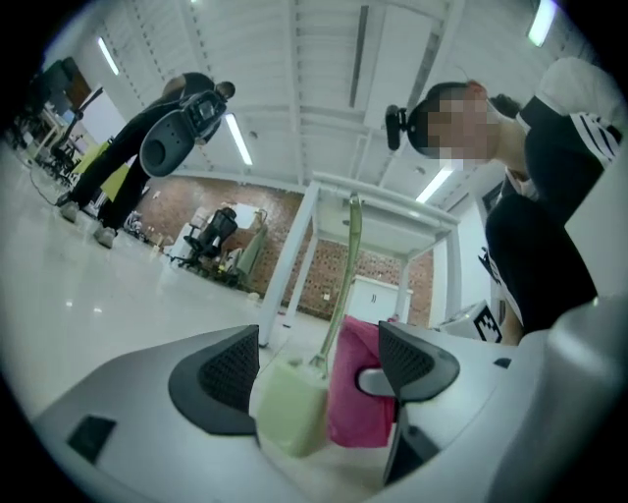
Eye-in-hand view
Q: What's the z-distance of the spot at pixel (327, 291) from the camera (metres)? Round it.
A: 2.66 metres
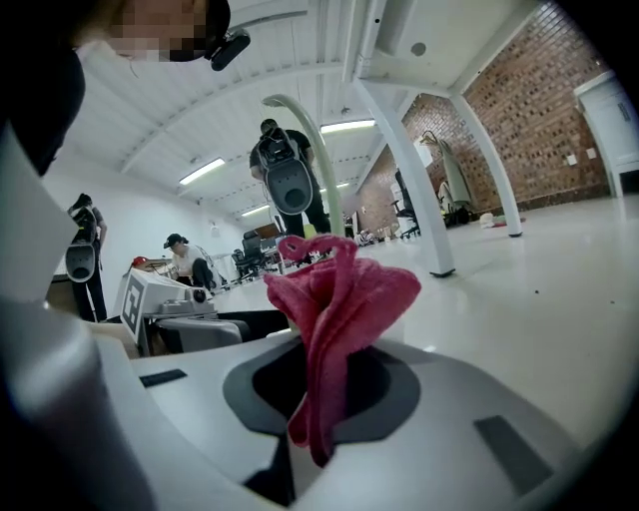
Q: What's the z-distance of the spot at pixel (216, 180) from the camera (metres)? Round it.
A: 3.45 metres
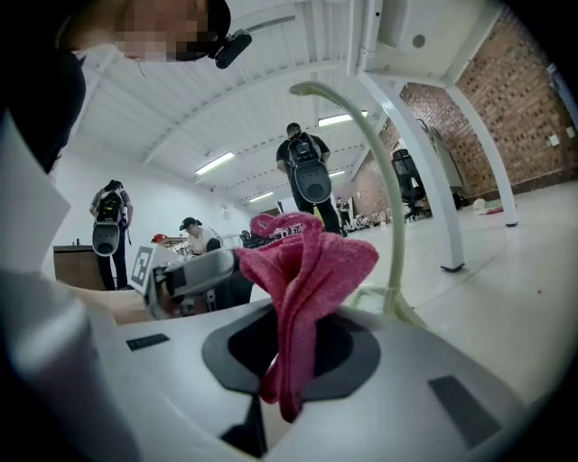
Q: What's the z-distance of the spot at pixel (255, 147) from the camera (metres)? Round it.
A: 3.41 metres
